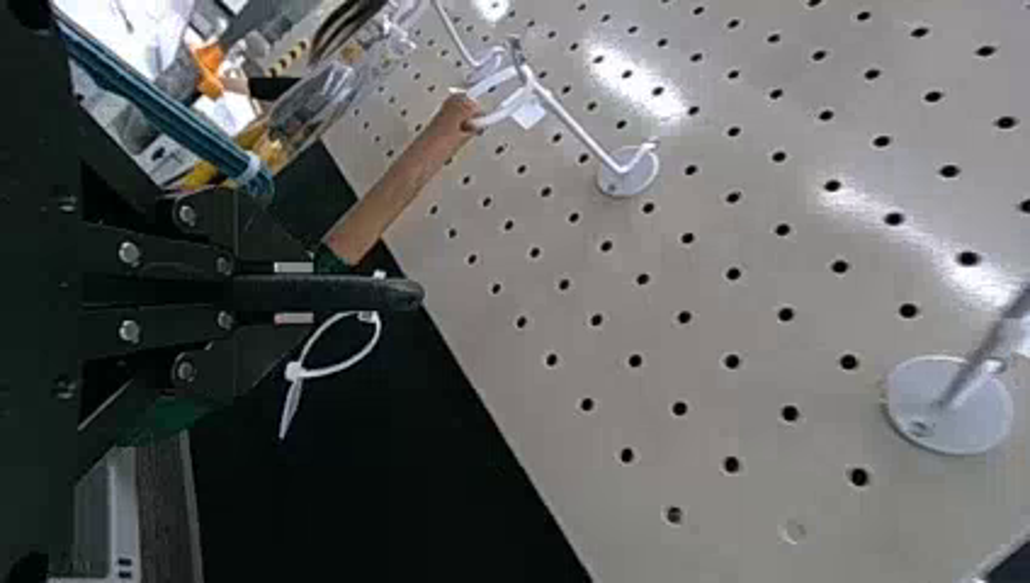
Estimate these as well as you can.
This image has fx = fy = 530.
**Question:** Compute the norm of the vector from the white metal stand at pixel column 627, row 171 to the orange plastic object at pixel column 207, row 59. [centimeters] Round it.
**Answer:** 38 cm

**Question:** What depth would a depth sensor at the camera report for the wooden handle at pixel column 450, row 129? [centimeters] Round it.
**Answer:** 23 cm

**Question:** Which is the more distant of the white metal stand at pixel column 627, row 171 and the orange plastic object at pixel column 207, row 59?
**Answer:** the orange plastic object

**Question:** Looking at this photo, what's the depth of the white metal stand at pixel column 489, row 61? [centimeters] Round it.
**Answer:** 40 cm

